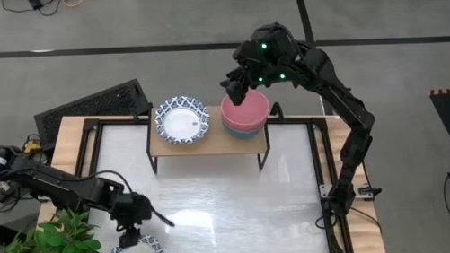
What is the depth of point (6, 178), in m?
0.695
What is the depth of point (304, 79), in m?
0.603
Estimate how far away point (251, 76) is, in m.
0.703
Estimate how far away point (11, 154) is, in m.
0.723
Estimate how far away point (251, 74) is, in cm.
70.3
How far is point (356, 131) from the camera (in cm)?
65.5
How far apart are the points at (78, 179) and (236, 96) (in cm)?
44.9
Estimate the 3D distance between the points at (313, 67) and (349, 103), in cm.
12.5
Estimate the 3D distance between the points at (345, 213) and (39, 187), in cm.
94.3
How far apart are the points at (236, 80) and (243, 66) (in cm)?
3.6
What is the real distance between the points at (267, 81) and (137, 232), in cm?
55.1
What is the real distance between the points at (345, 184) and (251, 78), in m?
0.432
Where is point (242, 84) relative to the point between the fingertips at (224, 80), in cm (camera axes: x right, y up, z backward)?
4.0, -3.6, 8.9
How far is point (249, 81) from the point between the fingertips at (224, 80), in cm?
10.5
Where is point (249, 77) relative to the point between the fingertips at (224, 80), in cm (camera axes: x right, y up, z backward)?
5.5, -1.9, 9.1
